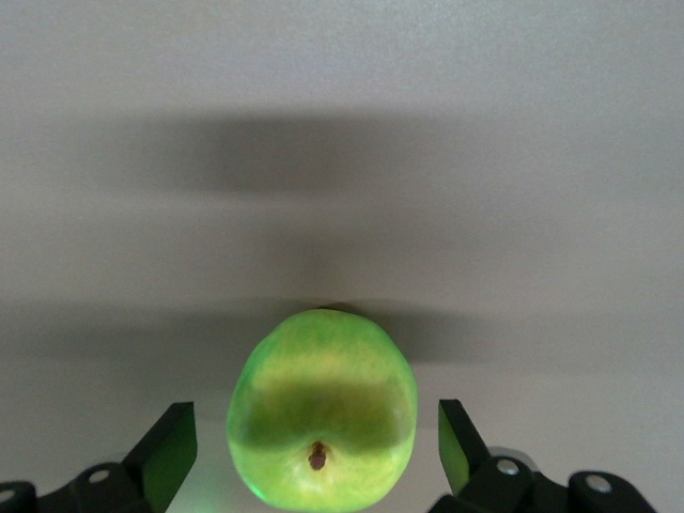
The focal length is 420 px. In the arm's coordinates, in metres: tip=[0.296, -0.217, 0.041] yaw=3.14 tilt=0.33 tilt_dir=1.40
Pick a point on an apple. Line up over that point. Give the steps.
Apple: pixel (323, 410)
Where the gripper would land: (317, 408)
Error right in the image ≈ 0.004 m
Error up in the image ≈ 0.010 m
Image right, in the arm's axes = (cos(yaw), sin(yaw)) = (cos(3.14), sin(3.14)) = (-1.000, 0.002)
Image up, in the arm's axes = (-sin(yaw), cos(yaw)) = (-0.002, -1.000)
Move = error right × image right + error up × image up = 0.004 × (-1.000, 0.002) + 0.010 × (-0.002, -1.000) = (-0.004, -0.010) m
Target = tip + move = (0.296, -0.217) + (-0.004, -0.010) = (0.292, -0.227) m
Length of the move = √((-0.004)² + (-0.010)²) = 0.011 m
Lined up before the move (within 0.02 m)? 0.011 < 0.02, so yes
